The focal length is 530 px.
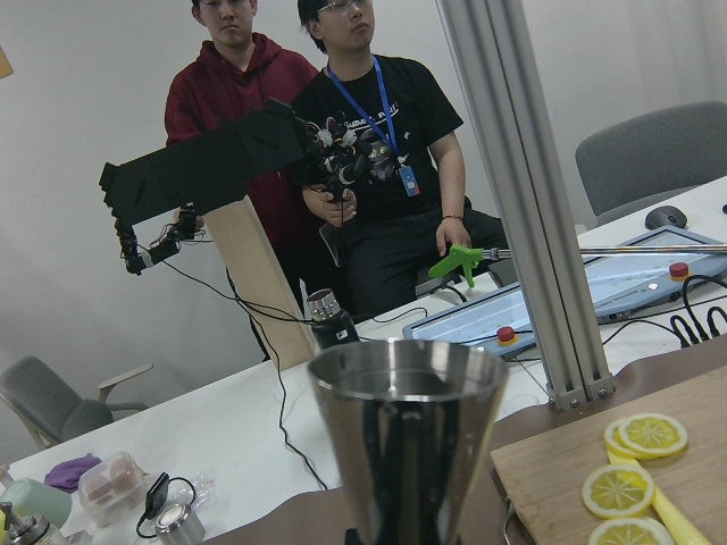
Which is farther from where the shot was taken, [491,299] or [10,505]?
[491,299]

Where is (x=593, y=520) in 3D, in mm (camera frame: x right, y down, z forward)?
(190, 203, 437)

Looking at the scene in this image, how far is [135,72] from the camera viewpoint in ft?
7.107

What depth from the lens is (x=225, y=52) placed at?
1.680 m

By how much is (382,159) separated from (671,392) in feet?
3.591

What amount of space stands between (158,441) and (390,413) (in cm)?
111.7

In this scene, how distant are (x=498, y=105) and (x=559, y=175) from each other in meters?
0.093

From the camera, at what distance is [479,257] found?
1.178 m

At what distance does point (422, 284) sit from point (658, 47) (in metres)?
1.897

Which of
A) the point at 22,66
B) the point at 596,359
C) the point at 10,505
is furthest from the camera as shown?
the point at 22,66

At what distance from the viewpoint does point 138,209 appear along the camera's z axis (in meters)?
1.083

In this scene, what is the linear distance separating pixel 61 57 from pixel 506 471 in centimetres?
234.5

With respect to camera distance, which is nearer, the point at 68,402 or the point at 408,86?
the point at 408,86

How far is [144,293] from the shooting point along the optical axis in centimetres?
240.3

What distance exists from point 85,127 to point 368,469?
243.5 centimetres

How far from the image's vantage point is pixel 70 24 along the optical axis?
6.845ft

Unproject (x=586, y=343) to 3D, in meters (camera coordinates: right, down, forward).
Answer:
(0.239, 0.073, 0.567)

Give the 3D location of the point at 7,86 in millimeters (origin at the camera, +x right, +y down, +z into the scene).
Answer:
(-1430, -758, 2105)

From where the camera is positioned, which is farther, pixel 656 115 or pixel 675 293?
pixel 656 115

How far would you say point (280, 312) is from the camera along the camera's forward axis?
1172mm

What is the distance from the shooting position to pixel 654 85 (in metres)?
2.473

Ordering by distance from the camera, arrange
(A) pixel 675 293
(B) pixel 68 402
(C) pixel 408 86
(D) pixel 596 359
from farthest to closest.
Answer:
(B) pixel 68 402 > (C) pixel 408 86 > (A) pixel 675 293 > (D) pixel 596 359

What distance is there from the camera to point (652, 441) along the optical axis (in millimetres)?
477
